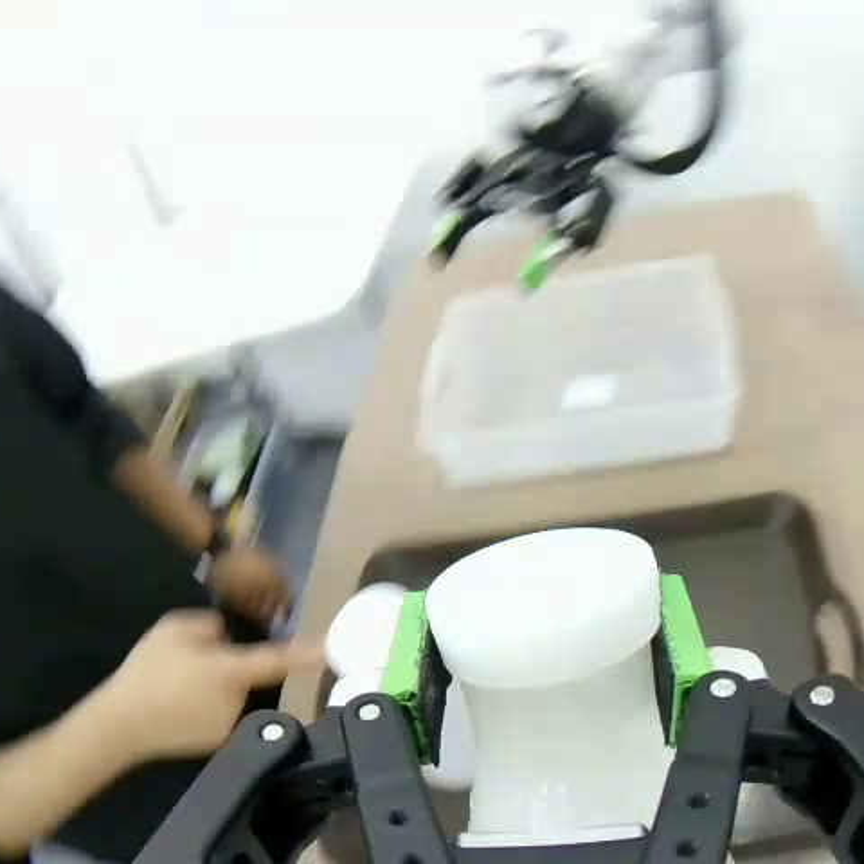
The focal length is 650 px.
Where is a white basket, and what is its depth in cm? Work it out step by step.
Location: (603, 369)
Edges: (421, 394), (734, 349)
Apparent size = sqrt((734 - 421)**2 + (394 - 349)**2) = 316 px
Actual size ~ 30.0 cm
Distance from the camera = focal length * actual size / apparent size = 650 * 30.0 / 316 = 61.7 cm
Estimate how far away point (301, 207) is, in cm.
120.2
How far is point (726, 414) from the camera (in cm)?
55.2
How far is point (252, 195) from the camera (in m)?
1.352
